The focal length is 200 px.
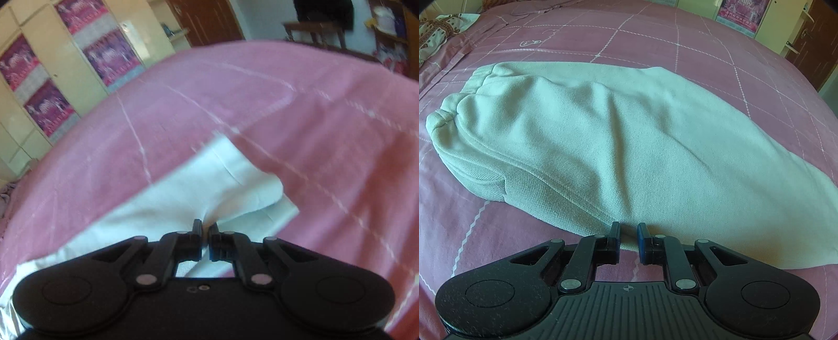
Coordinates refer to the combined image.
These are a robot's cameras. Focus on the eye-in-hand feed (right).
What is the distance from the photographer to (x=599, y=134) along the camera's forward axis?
19.0cm

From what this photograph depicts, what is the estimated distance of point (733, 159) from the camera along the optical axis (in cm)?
21.7

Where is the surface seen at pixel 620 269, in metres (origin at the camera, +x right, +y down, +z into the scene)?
(-0.006, 0.069, 0.143)

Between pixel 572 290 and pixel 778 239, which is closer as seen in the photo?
pixel 572 290

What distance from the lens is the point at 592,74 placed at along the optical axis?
257mm

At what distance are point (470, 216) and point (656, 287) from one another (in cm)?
17.5

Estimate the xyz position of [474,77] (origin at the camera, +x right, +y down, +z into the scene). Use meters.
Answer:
(-0.225, -0.152, 0.189)

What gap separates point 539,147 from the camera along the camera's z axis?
17.3cm

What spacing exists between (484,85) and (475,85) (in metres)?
0.023

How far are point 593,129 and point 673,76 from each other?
166 mm

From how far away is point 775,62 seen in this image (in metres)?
0.631

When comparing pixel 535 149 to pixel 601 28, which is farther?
pixel 601 28

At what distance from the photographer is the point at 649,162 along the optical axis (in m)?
0.192

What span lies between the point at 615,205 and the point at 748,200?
149mm

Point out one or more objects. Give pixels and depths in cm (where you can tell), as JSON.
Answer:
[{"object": "bed", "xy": [720, 68], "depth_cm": 36.0}, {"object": "pants", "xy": [618, 141], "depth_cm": 19.3}, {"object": "patterned cloth", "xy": [443, 29]}]

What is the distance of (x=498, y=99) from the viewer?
0.174 meters

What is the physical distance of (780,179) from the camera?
0.218 meters
